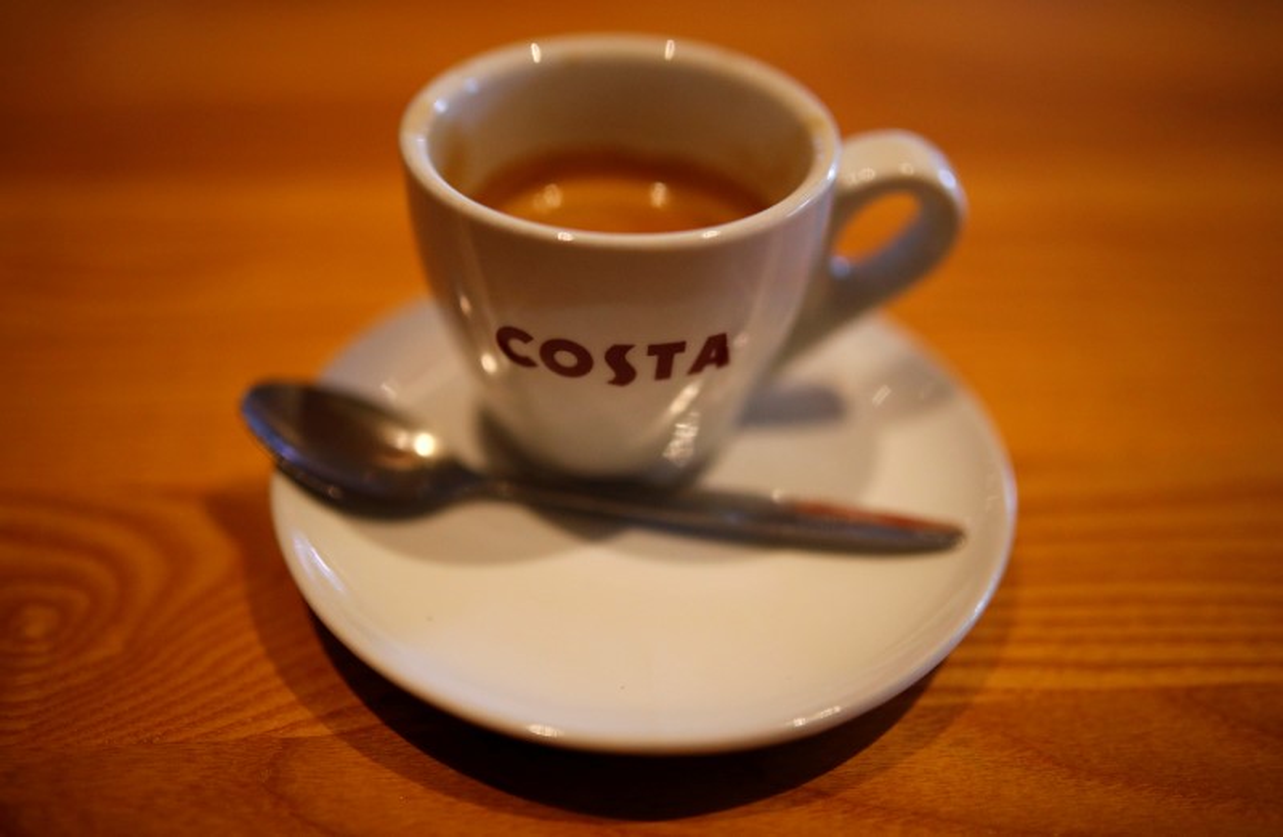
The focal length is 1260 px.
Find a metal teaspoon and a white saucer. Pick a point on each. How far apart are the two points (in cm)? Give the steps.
Metal teaspoon: pixel (433, 478), depth ~ 20.3 cm
White saucer: pixel (671, 592), depth ~ 18.7 cm
Difference in the image plane ~ 4.1 cm
Depth difference = 20.3 - 18.7 = 1.6 cm
Straight-line distance = sqrt(difference in the image plane**2 + depth difference**2) = sqrt(4.1**2 + 1.6**2) = 4.4 cm
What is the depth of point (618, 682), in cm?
17.1
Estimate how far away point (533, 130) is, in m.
0.226
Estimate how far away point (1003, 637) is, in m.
0.196
